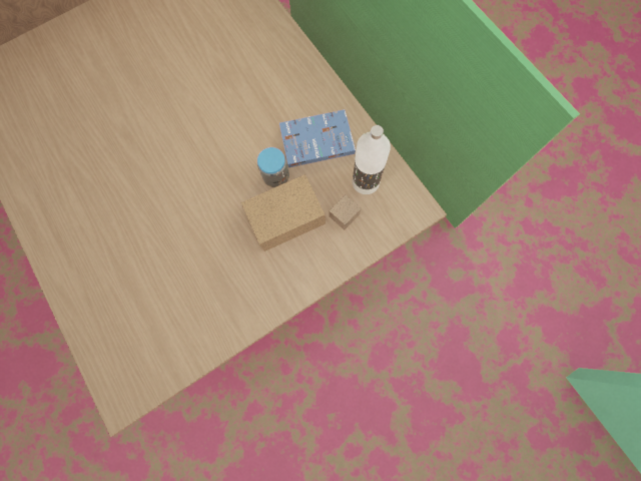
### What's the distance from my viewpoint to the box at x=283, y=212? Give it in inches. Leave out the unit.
45.0

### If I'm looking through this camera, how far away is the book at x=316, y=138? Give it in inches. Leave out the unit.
50.1

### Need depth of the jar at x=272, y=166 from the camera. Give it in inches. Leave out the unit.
45.5

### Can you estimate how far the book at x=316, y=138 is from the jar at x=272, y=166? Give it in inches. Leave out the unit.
8.2

